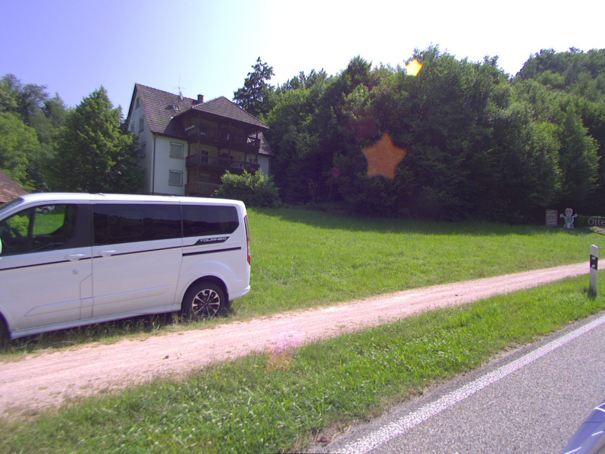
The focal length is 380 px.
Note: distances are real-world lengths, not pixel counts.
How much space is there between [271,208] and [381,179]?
1003 centimetres

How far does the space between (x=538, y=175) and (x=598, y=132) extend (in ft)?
49.5

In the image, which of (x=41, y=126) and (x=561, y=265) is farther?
(x=41, y=126)

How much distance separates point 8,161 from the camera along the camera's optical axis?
46.2 metres

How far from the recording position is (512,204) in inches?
1547

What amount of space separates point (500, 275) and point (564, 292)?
11.9 feet

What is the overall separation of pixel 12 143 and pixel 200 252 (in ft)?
178

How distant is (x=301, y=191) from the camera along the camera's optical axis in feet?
138

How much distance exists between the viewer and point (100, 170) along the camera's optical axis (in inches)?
1338

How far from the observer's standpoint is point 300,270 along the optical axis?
400 inches

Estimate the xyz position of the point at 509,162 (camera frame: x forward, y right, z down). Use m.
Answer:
(31.63, 17.55, -5.24)

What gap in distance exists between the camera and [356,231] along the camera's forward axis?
2427 cm

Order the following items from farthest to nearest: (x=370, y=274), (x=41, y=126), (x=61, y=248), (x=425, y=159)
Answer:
(x=41, y=126)
(x=425, y=159)
(x=370, y=274)
(x=61, y=248)

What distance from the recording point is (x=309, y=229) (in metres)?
23.3

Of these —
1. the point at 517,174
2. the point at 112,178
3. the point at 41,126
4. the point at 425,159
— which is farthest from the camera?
the point at 41,126

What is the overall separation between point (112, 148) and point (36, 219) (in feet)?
109

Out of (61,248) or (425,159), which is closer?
(61,248)

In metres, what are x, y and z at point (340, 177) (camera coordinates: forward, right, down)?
(33.18, 3.34, -4.22)

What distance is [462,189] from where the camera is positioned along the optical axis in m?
30.6

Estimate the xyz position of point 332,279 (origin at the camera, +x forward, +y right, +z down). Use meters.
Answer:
(9.27, 0.73, 1.23)

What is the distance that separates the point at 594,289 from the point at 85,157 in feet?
125

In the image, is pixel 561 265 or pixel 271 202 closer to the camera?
pixel 561 265

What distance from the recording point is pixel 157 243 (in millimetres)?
5655
